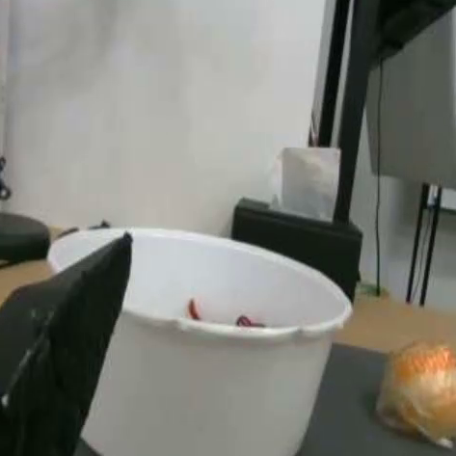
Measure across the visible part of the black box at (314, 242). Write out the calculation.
True span ≈ 19.8 cm
Opposite edges: (238, 203), (358, 265)
Span in the image = √((358 - 238)² + (265 - 203)²) = 135 px
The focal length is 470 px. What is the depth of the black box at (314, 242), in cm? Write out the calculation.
Depth = focal length · true span / span in the image = 470 · 19.8 / 135 = 68.9 cm
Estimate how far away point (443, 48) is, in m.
1.684
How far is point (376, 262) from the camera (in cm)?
301.6
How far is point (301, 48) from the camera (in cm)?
80.5
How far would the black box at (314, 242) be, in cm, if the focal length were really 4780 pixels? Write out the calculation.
Depth = focal length · true span / span in the image = 4780 · 19.8 / 135 = 701.1 cm
